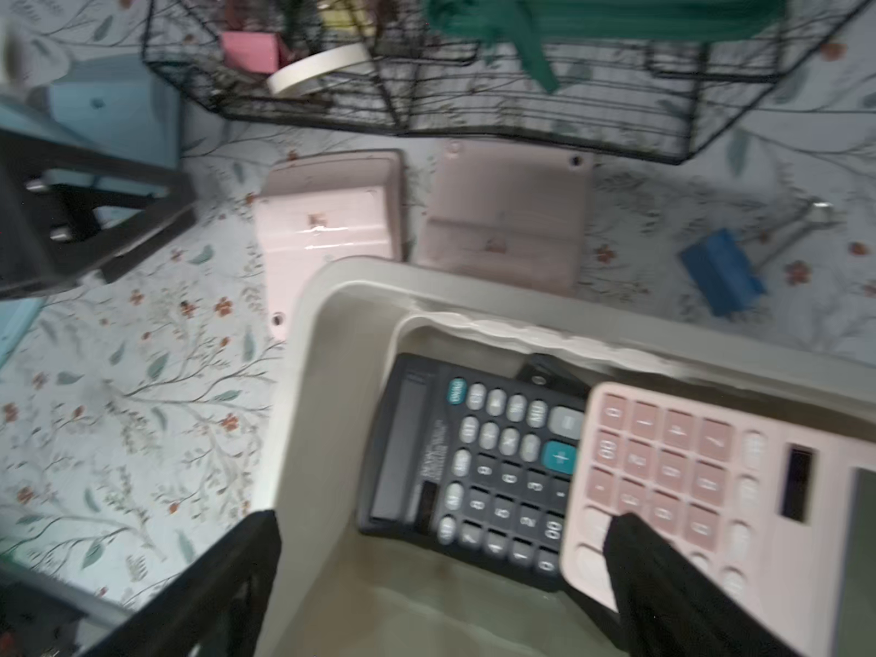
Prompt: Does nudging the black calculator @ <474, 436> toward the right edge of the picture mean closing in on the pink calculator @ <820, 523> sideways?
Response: yes

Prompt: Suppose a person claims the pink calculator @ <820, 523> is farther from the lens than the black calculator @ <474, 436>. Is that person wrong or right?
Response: wrong

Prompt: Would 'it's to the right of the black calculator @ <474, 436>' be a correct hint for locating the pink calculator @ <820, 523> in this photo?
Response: yes

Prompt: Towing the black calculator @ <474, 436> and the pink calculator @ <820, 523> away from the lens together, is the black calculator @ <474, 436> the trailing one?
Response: no

